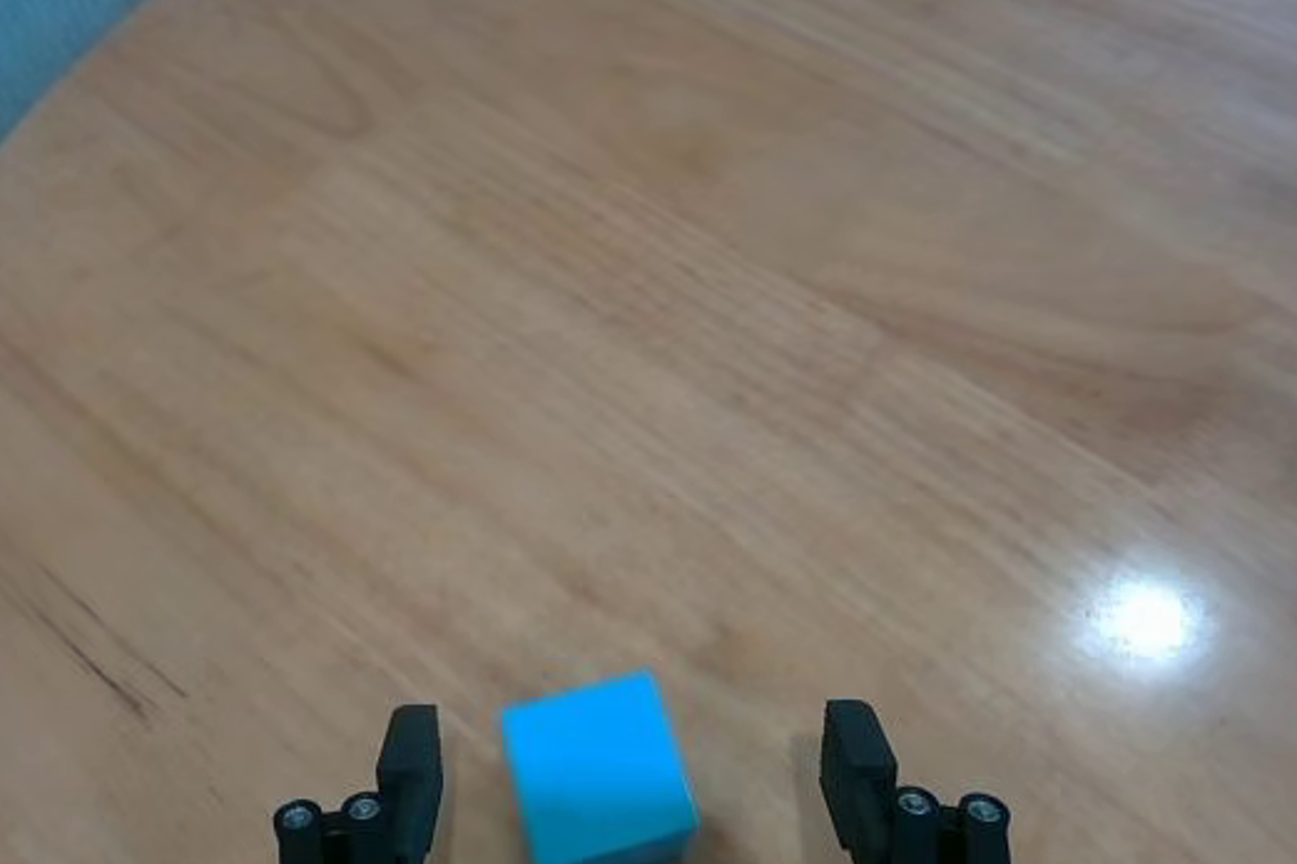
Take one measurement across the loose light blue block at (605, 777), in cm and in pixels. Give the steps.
Real size ≈ 3.0 cm
Edge pixels: (520, 799), (681, 758)
Size in pixels = sqrt((681 - 520)^2 + (799 - 758)^2) = 166 px
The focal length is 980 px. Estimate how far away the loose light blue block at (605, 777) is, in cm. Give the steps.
Distance from the camera = focal length * real size / size in pixels = 980 * 3.0 / 166 = 17.7 cm
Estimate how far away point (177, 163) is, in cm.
29.9
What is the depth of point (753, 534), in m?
0.23
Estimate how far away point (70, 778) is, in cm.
20.6
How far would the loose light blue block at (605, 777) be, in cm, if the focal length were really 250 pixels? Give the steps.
Distance from the camera = focal length * real size / size in pixels = 250 * 3.0 / 166 = 4.5 cm
